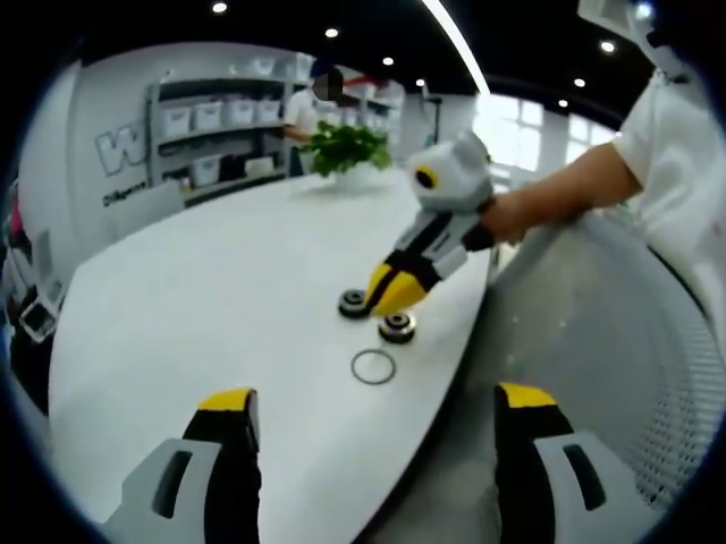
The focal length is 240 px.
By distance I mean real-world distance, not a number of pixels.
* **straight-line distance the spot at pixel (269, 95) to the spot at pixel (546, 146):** 474 centimeters
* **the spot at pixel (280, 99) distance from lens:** 210 centimeters
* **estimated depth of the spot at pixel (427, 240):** 25 centimeters
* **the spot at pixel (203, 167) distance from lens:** 170 centimeters
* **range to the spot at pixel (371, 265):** 41 centimeters
